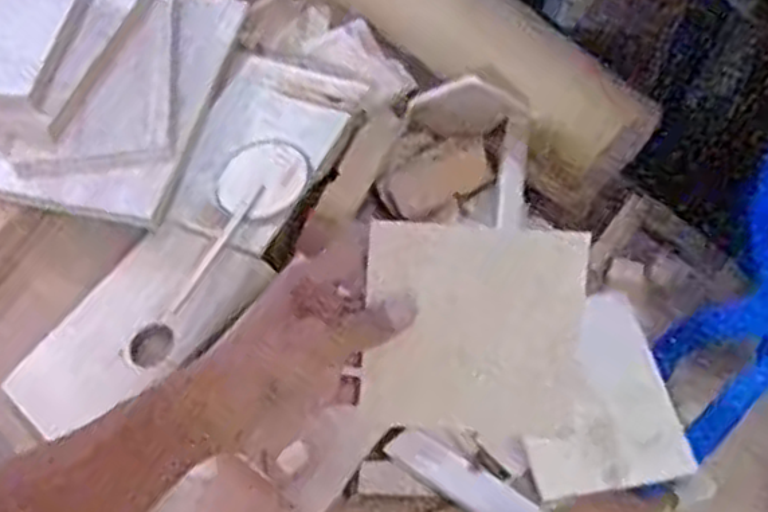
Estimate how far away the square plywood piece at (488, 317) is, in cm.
52.8
